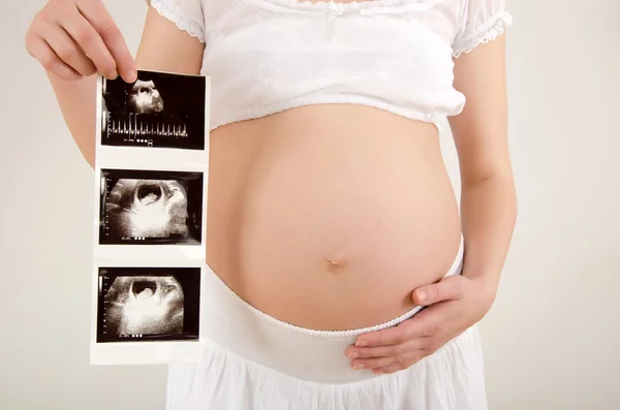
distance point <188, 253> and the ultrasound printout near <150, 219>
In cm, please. 5.0
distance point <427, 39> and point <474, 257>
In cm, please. 27.9
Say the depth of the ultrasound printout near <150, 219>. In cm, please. 86.3
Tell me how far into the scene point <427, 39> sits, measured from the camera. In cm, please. 105.4
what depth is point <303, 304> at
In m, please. 0.999
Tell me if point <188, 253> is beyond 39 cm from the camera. Yes
